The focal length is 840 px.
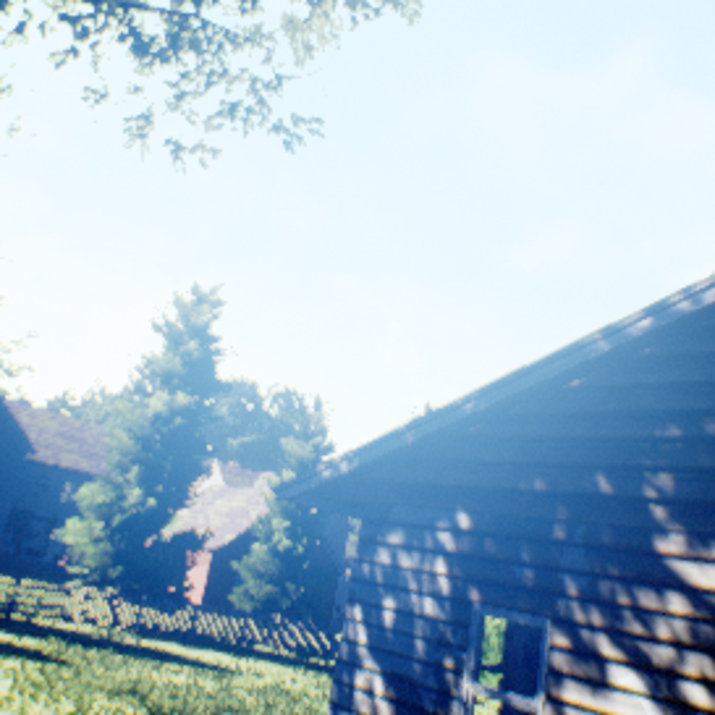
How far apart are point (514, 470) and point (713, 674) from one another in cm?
285

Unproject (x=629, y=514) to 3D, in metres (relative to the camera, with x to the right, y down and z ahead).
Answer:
(2.63, 1.45, 8.36)

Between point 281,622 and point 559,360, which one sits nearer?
point 559,360

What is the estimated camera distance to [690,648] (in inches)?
300

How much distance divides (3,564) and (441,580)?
4764 cm

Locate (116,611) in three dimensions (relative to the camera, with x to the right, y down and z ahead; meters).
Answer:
(-8.58, 8.80, 31.68)

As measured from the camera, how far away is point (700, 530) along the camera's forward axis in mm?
7788

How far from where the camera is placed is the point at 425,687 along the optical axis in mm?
9709

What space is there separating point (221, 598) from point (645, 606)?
48.6 m

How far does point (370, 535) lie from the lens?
11056mm

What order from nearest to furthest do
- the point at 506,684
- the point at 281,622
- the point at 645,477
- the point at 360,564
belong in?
the point at 645,477, the point at 360,564, the point at 506,684, the point at 281,622

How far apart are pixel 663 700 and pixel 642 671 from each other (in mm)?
281

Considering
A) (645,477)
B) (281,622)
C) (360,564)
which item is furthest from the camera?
(281,622)

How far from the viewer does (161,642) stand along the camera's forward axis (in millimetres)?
31269

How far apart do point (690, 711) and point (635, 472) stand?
204 centimetres

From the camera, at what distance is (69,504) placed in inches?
2630

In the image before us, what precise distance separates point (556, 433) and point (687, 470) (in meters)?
1.57

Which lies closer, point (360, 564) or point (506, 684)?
point (360, 564)

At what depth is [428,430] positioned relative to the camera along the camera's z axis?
10037 millimetres

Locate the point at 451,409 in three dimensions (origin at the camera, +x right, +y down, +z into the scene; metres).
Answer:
(1.09, 0.54, 9.80)

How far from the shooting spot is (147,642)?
30.6m

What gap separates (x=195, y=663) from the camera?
28.1m

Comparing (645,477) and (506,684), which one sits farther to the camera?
(506,684)
